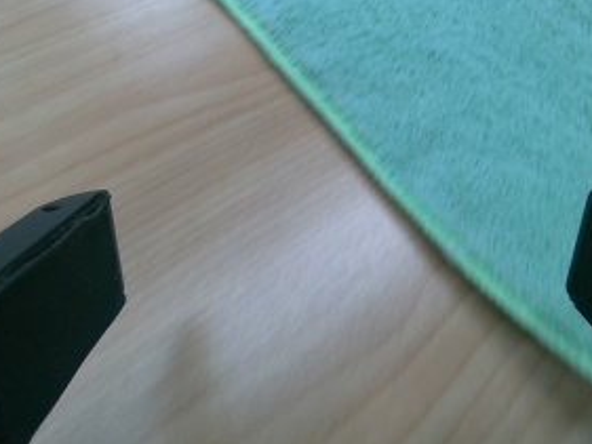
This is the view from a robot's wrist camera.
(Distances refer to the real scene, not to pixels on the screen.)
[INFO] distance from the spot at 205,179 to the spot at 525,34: 14cm
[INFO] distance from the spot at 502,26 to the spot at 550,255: 10cm
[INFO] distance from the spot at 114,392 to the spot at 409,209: 10cm
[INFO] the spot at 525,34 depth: 18cm
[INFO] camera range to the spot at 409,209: 14cm
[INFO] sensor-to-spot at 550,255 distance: 14cm
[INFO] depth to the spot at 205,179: 15cm
